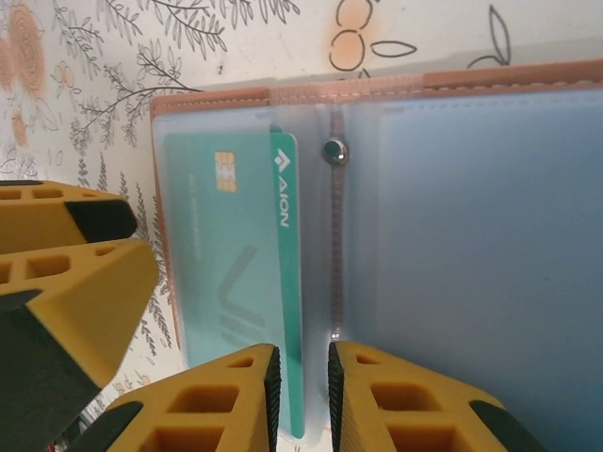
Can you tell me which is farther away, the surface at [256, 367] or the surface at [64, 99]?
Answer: the surface at [64, 99]
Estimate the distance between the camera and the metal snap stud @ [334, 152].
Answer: roughly 9.0 centimeters
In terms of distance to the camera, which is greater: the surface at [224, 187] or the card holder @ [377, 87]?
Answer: the surface at [224, 187]
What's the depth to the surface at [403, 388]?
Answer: roughly 7.1 centimeters
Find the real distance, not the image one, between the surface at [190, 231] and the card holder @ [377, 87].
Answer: roughly 8.0 centimeters
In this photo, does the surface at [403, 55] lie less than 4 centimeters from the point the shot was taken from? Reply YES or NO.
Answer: NO
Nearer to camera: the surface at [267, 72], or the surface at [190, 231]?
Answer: the surface at [267, 72]
